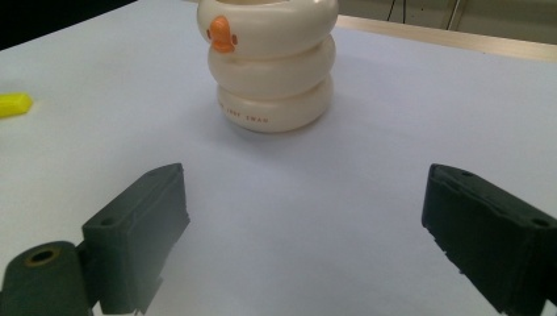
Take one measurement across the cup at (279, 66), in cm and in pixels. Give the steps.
Physical span ≈ 9.2 cm
Endpoints: (209, 66), (331, 66)
Span in pixels = 331 - 209 = 122 px
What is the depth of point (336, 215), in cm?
17.8
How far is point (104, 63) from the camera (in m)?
0.36
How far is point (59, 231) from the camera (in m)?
0.18
